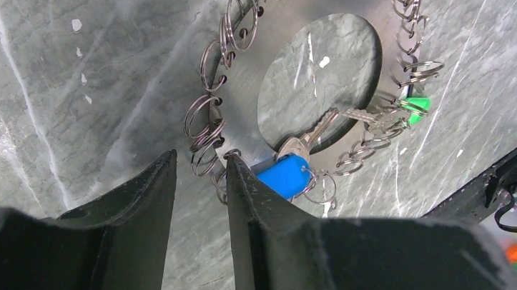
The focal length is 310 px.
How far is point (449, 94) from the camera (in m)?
0.251
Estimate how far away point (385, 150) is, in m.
0.245
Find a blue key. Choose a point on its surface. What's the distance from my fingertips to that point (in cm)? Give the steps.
Where the fingertips would meet: pixel (200, 159), depth ~ 14.9 cm
Blue key: pixel (286, 178), depth ~ 17.8 cm
Ahead = object depth - fingertip depth = 17.8 - 14.9 = 2.9 cm
Right of the fingertips ~ 4.8 cm
Down from the fingertips ~ 1.5 cm
Straight-line distance = sqrt(ahead**2 + right**2 + down**2) = sqrt(2.9**2 + 4.8**2 + 1.5**2) = 5.8 cm
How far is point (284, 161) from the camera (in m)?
0.180
